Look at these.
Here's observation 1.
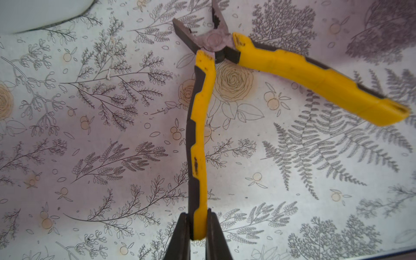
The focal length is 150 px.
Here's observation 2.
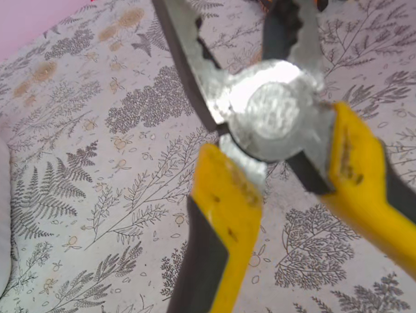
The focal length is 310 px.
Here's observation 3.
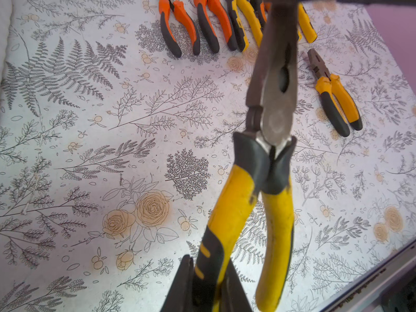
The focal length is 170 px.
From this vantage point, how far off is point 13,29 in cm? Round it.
22

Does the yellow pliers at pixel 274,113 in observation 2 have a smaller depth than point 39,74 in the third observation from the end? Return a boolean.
true

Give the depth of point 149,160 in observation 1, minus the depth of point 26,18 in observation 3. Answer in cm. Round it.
-9

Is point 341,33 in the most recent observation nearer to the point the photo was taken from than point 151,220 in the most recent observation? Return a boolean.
false

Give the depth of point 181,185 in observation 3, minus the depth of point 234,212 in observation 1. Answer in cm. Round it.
7

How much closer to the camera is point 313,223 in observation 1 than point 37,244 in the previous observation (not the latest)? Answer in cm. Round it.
14

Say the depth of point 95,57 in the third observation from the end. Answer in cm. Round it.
14

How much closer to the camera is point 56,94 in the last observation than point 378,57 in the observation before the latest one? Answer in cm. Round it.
8

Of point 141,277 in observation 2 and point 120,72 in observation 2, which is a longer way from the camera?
point 120,72 in observation 2

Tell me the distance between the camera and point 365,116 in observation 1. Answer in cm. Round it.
9

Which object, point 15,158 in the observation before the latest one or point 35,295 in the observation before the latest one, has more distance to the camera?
point 15,158 in the observation before the latest one

